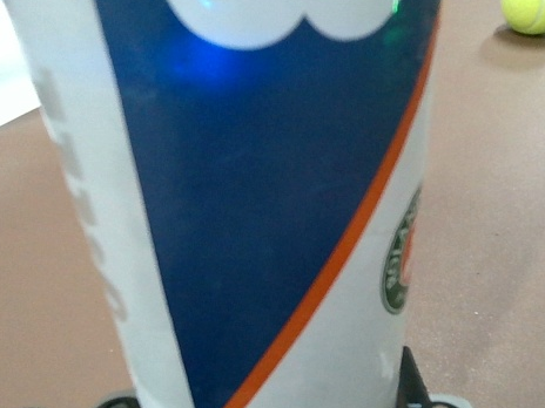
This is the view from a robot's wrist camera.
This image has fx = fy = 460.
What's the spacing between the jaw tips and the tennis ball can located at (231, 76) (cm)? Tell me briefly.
The tennis ball can located at (231, 76) is located 13.0 cm from the end effector's fingertips.
